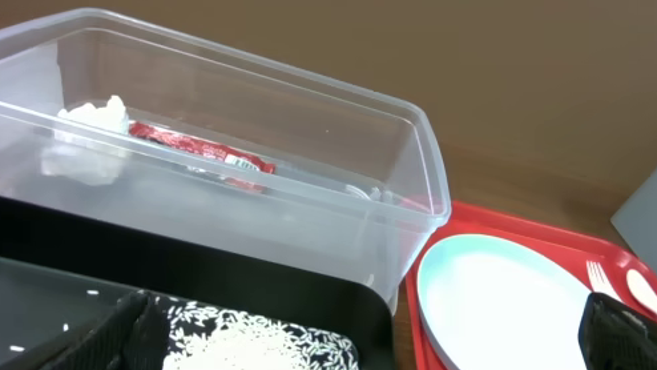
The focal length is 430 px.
- In the direction the gripper is pointing, how far off is the plate seen at column 502, row 301?
A) 20.7 cm
B) 41.1 cm
- A
- the fork seen at column 600, row 281 less than 19 cm from the end effector fingertips
A) No
B) Yes
- A
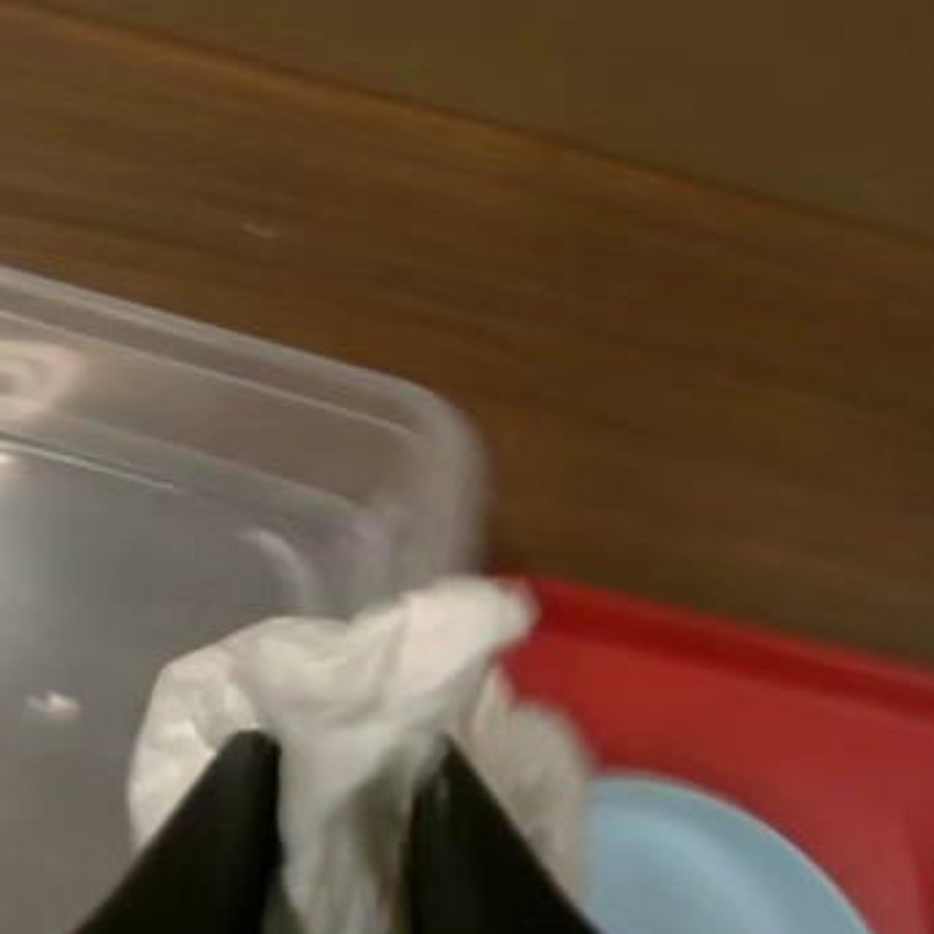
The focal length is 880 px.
- In the direction the gripper is pointing, how far off is the plate seen at column 705, row 881?
A) 5.8 cm
B) 12.5 cm
- B
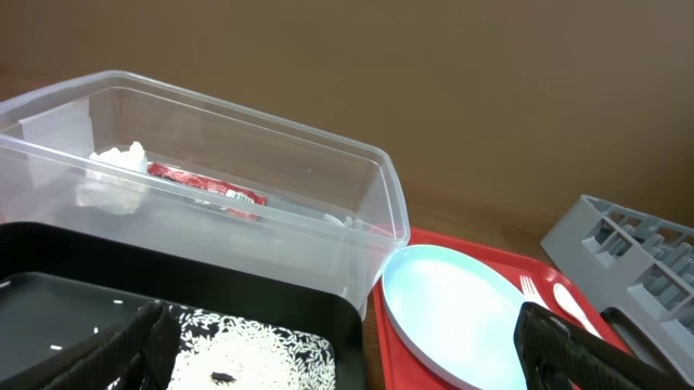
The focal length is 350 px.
- In the direction the gripper is pointing, how far off is the plate seen at column 453, row 302?
A) 36.7 cm
B) 7.6 cm
C) 12.9 cm
D) 21.7 cm
- D
